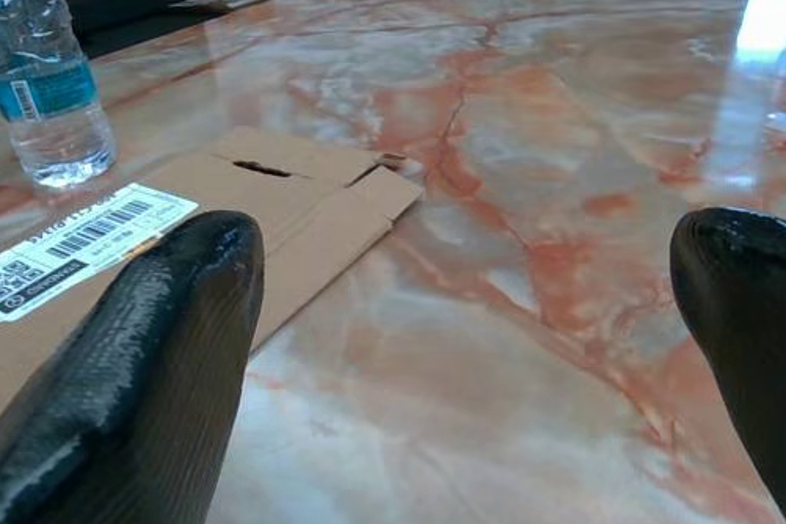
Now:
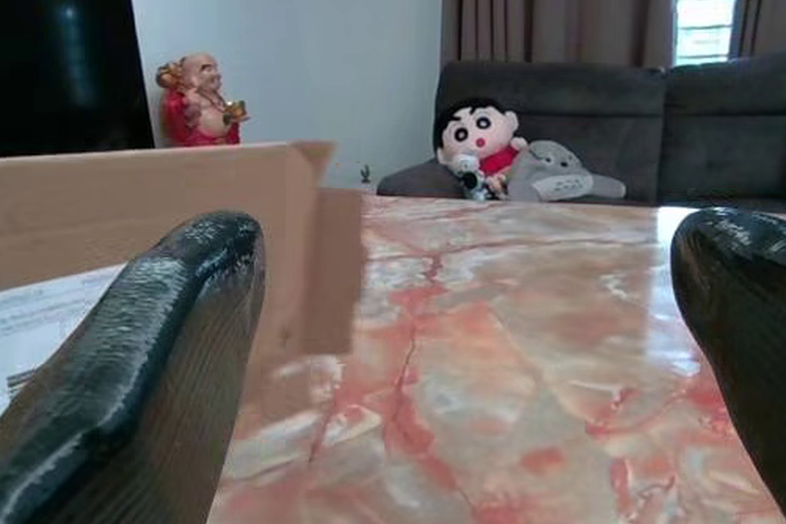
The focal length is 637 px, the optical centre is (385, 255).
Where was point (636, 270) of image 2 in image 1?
[725, 35]
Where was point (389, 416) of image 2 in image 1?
[432, 164]
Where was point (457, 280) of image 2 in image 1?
[514, 44]
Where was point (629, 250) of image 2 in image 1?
[719, 16]
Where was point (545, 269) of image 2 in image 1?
[616, 35]
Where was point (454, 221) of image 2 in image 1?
out of view
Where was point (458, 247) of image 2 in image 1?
[517, 16]
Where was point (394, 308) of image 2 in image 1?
[442, 70]
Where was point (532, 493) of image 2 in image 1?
[593, 233]
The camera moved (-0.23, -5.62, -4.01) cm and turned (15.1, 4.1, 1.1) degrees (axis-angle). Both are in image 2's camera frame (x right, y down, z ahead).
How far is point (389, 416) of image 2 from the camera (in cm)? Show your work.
In image 1: (432, 164)
Lens distortion: small
Corrected for the turn = (432, 164) rotated by (-15.1, -4.1, -1.1) degrees = (386, 333)
Parallax in y = 333 - 416 = -83 px
Pixels from centre = 333 - 255 = 78 px
Depth = (focal length · move down - pixels from centre · move ahead) / parallax = (637 · (-5.62) - 78 · (-4.01)) / (-83) = (-3579.94 - (-312.78)) / (-83) = -3267.16 / (-83) = 39.4 cm
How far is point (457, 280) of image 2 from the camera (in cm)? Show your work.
In image 1: (514, 44)
Lens distortion: small
Corrected for the turn = (514, 44) rotated by (-15.1, -4.1, -1.1) degrees = (460, 219)
Parallax in y = 219 - 280 = -61 px
Pixels from centre = 219 - 255 = -36 px
Depth = (focal length · move down - pixels from centre · move ahead) / parallax = (637 · (-5.62) - (-36) · (-4.01)) / (-61) = (-3579.94 - 144.36) / (-61) = -3724.3 / (-61) = 61.1 cm
